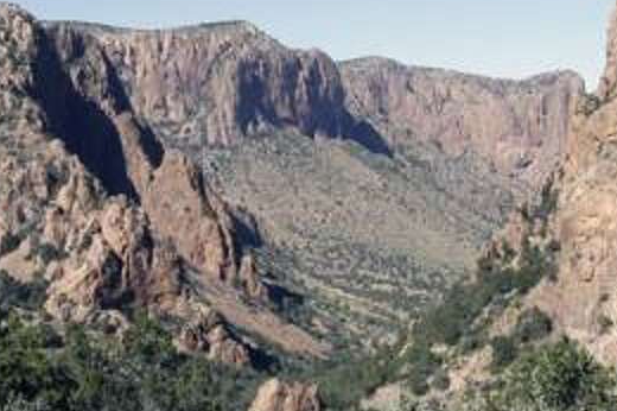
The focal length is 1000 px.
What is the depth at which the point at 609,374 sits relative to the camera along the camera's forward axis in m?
56.0

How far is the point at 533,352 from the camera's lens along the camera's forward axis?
76.8 m

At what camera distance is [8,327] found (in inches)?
2241

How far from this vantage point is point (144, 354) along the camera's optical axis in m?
62.4

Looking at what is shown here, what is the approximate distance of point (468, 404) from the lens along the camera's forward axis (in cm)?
5399

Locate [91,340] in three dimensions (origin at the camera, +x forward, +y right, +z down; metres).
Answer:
(68.66, -14.54, 9.10)

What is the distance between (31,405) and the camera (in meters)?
33.5

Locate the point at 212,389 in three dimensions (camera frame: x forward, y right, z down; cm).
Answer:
(6265, -586, 1139)

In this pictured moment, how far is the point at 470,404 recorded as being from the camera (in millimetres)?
53700

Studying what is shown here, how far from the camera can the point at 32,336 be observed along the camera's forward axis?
55271 millimetres

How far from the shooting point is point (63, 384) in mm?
52377
